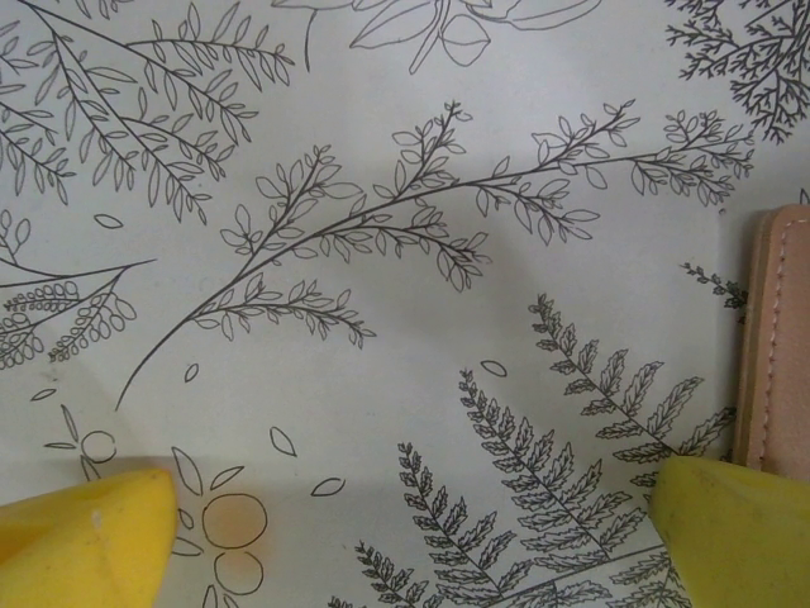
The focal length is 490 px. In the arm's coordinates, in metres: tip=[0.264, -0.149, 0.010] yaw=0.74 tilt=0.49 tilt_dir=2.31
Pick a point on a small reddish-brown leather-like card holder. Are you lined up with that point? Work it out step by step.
Small reddish-brown leather-like card holder: pixel (772, 436)
Going straight down, the gripper lands at: (418, 485)
Offset right in the picture ≈ 0.064 m
Offset up in the picture ≈ 0.009 m
Picture right, in the arm's axes = (cos(yaw), sin(yaw)) = (cos(0.74), sin(0.74)) = (0.738, 0.674)
Picture up, in the arm's axes = (-sin(yaw), cos(yaw)) = (-0.674, 0.738)
Move = offset right × picture right + offset up × picture up = 0.064 × (0.738, 0.674) + 0.009 × (-0.674, 0.738) = (0.041, 0.050) m
Goal = tip + move = (0.264, -0.149) + (0.041, 0.050) = (0.305, -0.099) m
Distance to move = √(0.041² + 0.050²) = 0.065 m
Lined up (within 0.02 m)? 0.065 ≥ 0.02, so no
